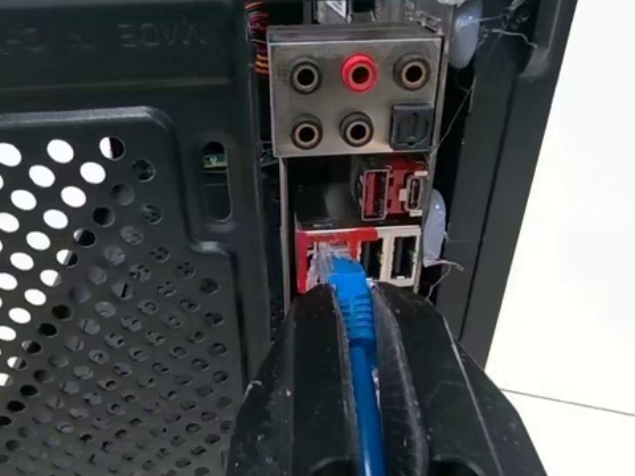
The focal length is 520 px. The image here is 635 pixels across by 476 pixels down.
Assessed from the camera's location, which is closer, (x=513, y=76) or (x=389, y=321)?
(x=389, y=321)

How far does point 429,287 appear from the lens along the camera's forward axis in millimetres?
152

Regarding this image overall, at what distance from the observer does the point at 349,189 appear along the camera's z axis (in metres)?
0.142

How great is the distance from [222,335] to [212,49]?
77mm

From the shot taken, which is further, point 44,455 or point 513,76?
point 44,455

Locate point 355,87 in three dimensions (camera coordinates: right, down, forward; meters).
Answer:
(0.009, -0.034, 0.121)

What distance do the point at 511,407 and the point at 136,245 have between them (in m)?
0.096

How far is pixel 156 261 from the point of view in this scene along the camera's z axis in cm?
13.2

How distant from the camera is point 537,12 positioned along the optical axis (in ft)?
0.380

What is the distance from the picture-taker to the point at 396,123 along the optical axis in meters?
0.125

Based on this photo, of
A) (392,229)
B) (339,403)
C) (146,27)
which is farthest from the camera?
(392,229)

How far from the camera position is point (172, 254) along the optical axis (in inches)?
5.15

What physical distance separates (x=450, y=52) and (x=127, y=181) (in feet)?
0.264

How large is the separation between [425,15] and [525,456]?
10.3 centimetres

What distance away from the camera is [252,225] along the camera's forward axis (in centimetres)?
12.9

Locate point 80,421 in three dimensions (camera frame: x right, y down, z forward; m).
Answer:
(-0.075, 0.058, 0.159)

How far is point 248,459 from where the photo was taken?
6.0cm

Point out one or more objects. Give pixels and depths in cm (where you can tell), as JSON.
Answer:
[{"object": "round audio jacks", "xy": [356, 73], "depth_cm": 12.1}, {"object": "blue ethernet cable", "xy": [359, 386]}, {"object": "port", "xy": [318, 253], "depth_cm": 13.1}]
